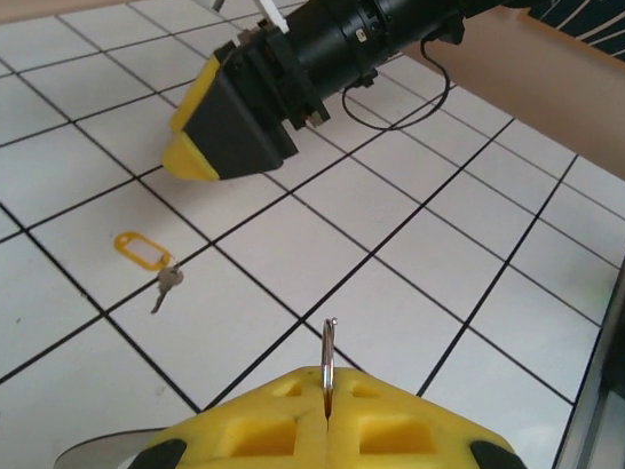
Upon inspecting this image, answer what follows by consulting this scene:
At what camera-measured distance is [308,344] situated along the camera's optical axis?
13.19 inches

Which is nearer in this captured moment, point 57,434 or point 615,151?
point 57,434

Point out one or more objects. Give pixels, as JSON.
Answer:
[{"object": "keyring", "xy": [327, 350]}]

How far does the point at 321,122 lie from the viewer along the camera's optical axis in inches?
10.42

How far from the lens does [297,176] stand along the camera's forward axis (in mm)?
458

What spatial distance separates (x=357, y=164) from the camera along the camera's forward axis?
1.625 ft

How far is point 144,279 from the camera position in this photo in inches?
13.42

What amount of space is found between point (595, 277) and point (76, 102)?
0.561 metres

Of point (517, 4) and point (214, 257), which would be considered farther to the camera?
point (214, 257)

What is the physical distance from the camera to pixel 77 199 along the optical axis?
0.377 meters

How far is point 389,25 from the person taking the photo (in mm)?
258

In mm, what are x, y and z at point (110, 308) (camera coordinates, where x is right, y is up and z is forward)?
(-142, -52, 320)

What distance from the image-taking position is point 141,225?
37.4cm

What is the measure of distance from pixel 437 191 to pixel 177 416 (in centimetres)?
34.6

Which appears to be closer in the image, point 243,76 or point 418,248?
point 243,76

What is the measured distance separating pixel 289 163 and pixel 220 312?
7.54 inches

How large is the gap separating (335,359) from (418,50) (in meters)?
0.598

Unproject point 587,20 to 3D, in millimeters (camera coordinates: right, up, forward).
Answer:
(375, 292, 601)
